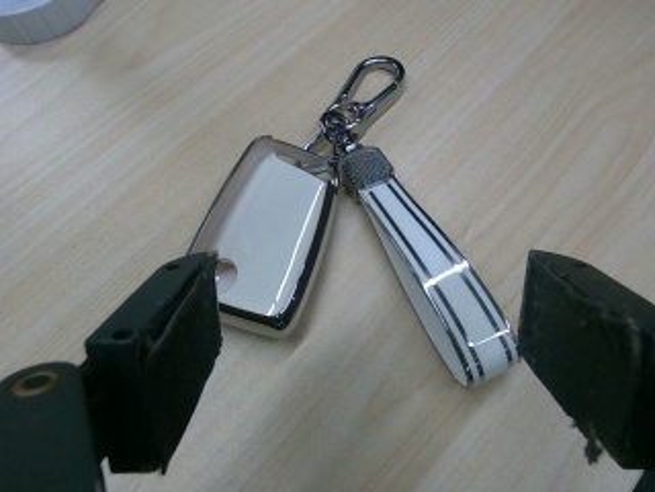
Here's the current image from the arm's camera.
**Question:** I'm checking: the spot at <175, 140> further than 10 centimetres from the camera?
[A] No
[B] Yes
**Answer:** B

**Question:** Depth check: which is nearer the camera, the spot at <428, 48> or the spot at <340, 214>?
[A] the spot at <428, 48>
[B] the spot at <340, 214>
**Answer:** B

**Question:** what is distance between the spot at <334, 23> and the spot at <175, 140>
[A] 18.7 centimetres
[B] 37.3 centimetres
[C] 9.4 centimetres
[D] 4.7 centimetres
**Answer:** C

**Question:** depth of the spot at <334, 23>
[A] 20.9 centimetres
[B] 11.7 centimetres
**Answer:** A

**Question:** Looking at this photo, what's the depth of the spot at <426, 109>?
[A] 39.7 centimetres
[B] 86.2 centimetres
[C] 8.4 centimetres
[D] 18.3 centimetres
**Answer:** D

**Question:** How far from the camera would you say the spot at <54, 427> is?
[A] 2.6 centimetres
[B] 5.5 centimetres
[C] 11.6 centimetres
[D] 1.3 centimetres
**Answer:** B

